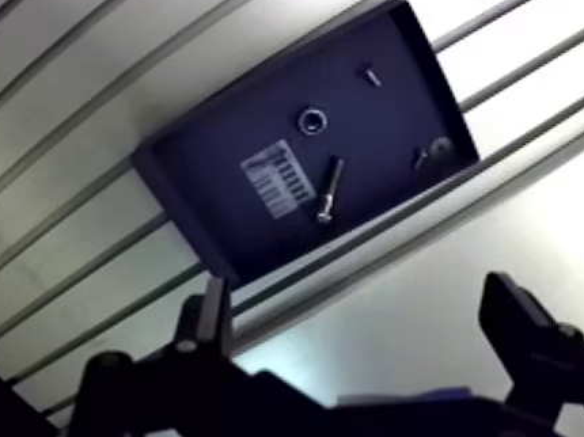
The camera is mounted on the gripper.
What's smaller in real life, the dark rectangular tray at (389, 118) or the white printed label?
white printed label
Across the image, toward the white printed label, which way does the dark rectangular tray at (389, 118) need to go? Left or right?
left
